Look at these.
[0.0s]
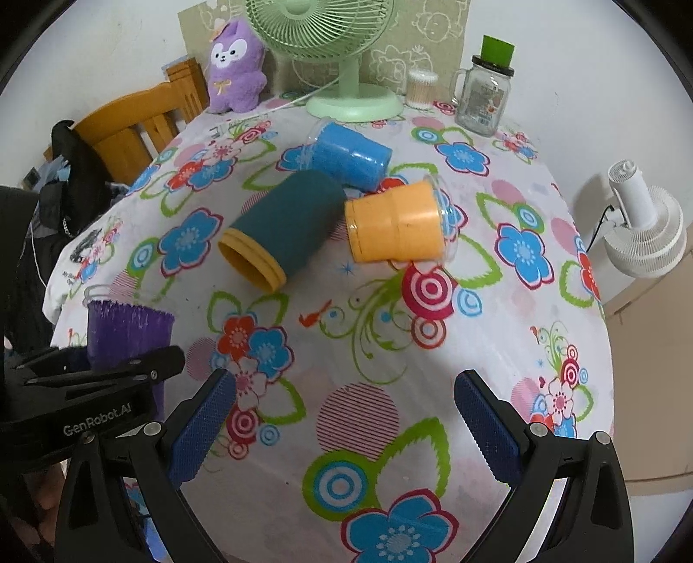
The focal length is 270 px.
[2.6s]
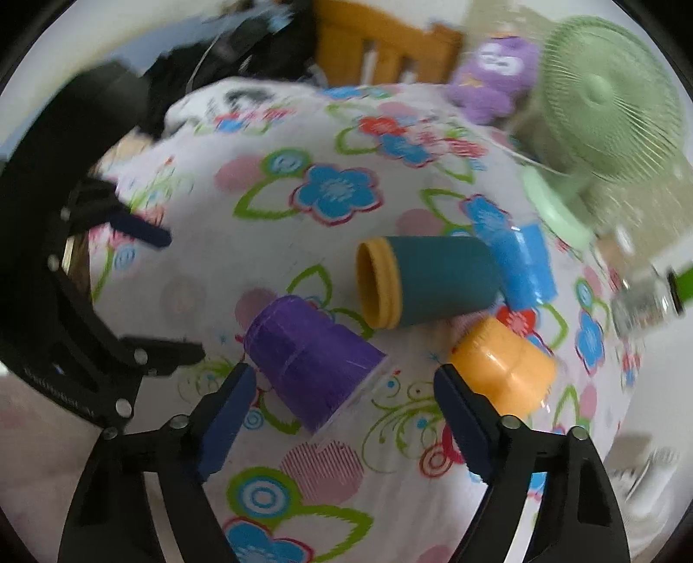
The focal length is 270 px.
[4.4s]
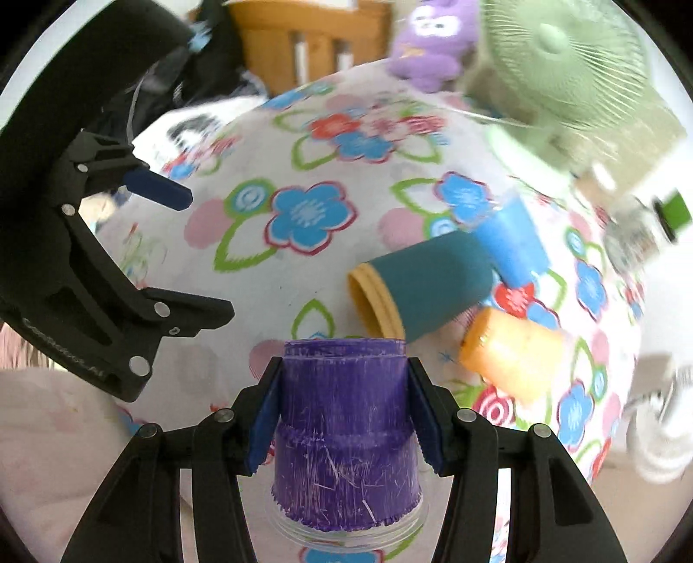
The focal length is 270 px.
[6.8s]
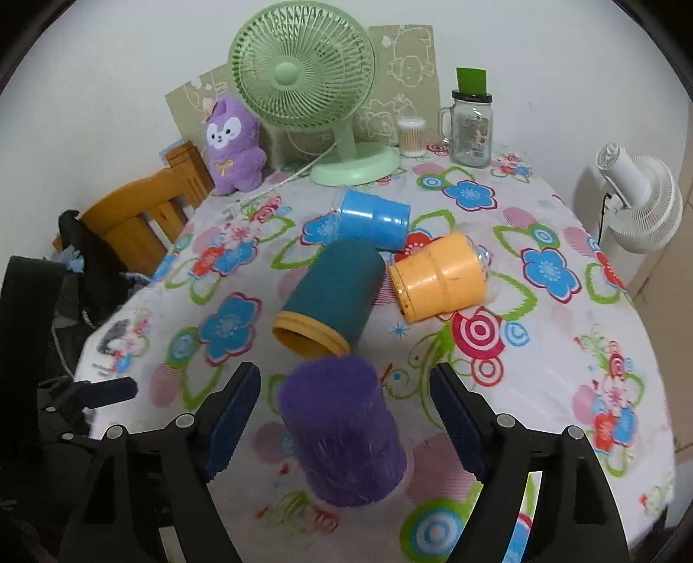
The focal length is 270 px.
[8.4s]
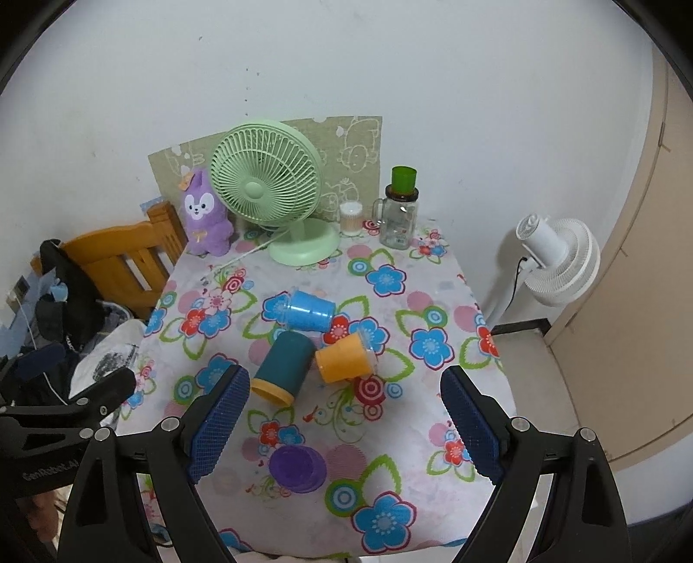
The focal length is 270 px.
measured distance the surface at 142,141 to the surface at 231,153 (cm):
38.7
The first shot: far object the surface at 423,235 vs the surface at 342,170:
surface at 342,170
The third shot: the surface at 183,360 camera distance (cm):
20.1
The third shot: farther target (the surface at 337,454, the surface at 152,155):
surface at 152,155
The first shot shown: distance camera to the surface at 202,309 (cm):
21.9
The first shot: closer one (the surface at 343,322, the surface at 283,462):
surface at 283,462
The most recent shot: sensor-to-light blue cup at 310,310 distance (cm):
43.1
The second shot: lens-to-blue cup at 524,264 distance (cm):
19.5
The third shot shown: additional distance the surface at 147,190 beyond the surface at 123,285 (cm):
5.6
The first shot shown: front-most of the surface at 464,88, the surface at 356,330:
surface at 356,330
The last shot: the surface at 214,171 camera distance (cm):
40.2
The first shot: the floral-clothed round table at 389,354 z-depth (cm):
19.8
